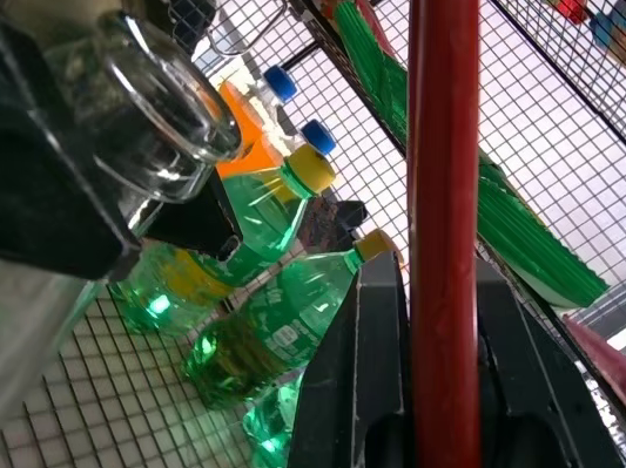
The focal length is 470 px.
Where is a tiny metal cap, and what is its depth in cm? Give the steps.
Position in the image: (316, 173)
Endpoints: (294, 151), (328, 185)
Size in pixels = sqrt((328 - 294)^2 + (185 - 151)^2) = 48 px
True size: about 2.8 cm
Distance = focal length * true size / size in pixels = 470 * 2.8 / 48 = 27.4 cm
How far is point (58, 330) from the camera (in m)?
0.08
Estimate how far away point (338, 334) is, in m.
0.07
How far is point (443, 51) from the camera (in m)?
0.06
